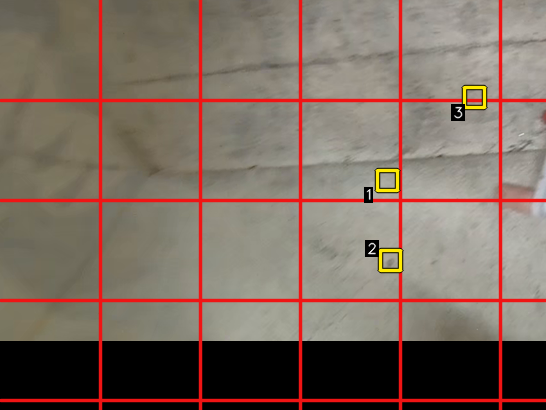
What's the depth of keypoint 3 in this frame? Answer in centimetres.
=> Roughly 22.4 cm
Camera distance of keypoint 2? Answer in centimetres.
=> Roughly 21.8 cm
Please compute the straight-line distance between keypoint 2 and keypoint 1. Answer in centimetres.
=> Roughly 4.6 cm
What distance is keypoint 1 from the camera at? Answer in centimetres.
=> Roughly 24.2 cm
